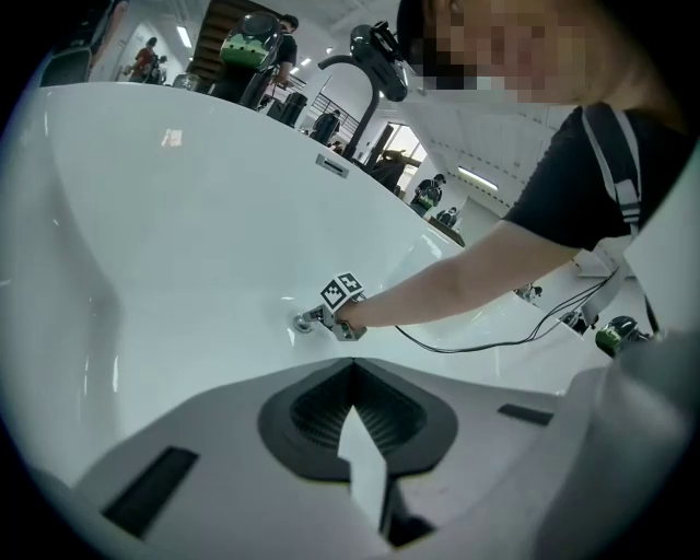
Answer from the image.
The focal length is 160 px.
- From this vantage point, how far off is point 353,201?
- Estimated at 52.0cm.
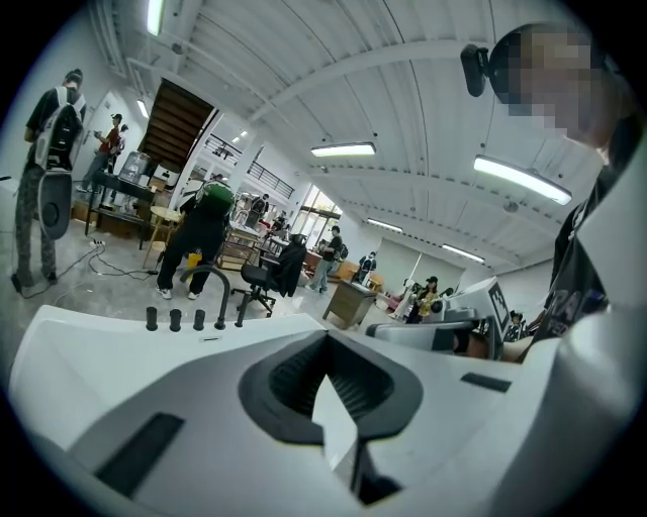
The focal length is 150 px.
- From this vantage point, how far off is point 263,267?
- Estimated at 197.0cm.
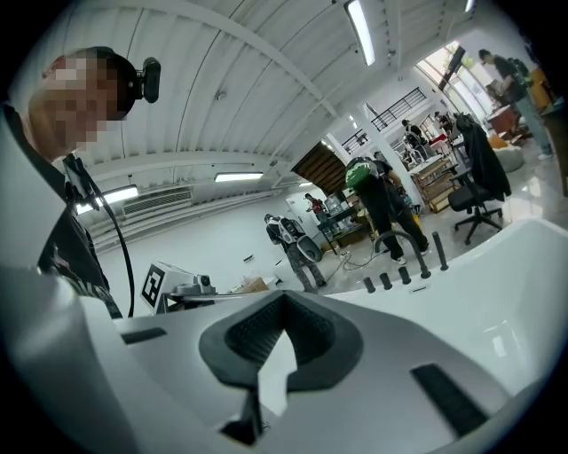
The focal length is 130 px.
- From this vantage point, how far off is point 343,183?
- Estimated at 424.0cm.
